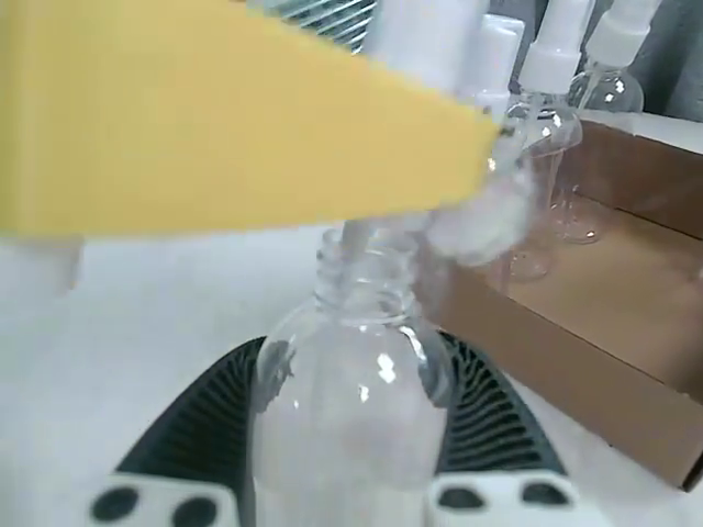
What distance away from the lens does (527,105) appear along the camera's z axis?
24.1 cm

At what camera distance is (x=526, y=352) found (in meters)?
0.238

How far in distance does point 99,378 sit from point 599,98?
0.304 meters

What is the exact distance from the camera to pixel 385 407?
0.312 ft

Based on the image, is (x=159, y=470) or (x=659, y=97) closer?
(x=159, y=470)

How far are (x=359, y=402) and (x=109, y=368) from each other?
0.214 metres

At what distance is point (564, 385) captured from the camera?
8.85 inches

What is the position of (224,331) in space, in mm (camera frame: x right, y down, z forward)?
(-74, 37, 269)

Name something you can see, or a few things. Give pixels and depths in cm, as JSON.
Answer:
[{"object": "open bottle", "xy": [346, 439], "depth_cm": 9.6}]

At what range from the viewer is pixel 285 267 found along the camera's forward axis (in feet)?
0.987

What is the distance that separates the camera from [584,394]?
218mm

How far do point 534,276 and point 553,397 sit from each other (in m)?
0.098

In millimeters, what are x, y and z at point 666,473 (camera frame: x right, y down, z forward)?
(123, 84, 199)

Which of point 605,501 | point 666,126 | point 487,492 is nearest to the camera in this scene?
point 487,492

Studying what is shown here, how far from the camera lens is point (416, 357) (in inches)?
3.81

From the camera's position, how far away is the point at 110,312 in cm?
29.1

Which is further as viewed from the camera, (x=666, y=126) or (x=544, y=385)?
(x=666, y=126)

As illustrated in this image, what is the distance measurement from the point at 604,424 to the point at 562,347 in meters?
0.035
